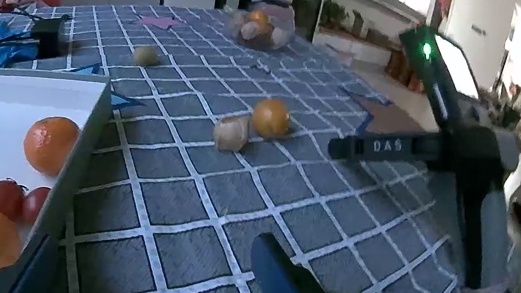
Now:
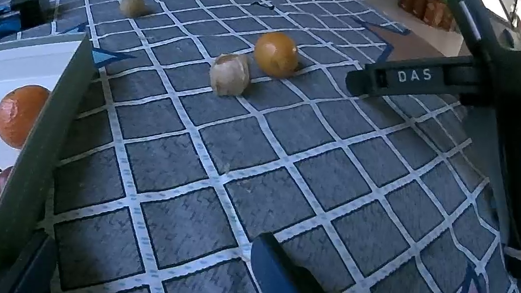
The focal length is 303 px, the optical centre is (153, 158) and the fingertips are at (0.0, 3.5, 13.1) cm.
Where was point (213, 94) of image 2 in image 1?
[215, 147]
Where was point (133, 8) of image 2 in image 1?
[145, 58]
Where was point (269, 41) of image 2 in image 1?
[267, 107]
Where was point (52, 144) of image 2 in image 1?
[77, 175]
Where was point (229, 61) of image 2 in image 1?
[232, 121]
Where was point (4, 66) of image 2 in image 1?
[24, 91]
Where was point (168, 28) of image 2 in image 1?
[175, 82]
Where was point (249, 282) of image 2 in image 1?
out of view
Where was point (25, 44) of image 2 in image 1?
[49, 76]
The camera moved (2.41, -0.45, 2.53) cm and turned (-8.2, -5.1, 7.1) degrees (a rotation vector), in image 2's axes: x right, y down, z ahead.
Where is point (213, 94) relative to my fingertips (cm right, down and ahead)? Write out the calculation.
Same point in image 1: (215, 147)
Lens distortion: small
With the camera's turn undone = (215, 147) rotated by (8.2, 5.1, -7.1) degrees = (240, 93)
Shift in x = 240 − 213 = 27 px
Pixels from centre = 240 − 153 = 87 px
Depth = (focal length × move right − pixels from centre × move ahead) ÷ shift = (303 × 2.41 − 87 × 2.53) ÷ 27 = (730.23 − 220.11) ÷ 27 = 510.12 ÷ 27 = 18.9 cm
Right of the camera ≈ 3.9 cm
Down from the camera ≈ -4.2 cm
Offset = (right, down, depth) − fingertips = (3.9, -4.2, 18.9) − (0.0, 3.5, 13.1) = (3.9, -7.7, 5.8) cm
Between the fingers? no
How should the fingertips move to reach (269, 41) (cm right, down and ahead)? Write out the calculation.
Same point in image 1: (267, 107)
Lens distortion: too large to triangulate
Depth ≈ 19.5 cm
Right of the camera ≈ 8.4 cm
Down from the camera ≈ -8.5 cm
Offset = (right, down, depth) − fingertips = (8.4, -8.5, 19.5) − (0.0, 3.5, 13.1) = (8.4, -12.0, 6.4) cm
Between the fingers? no
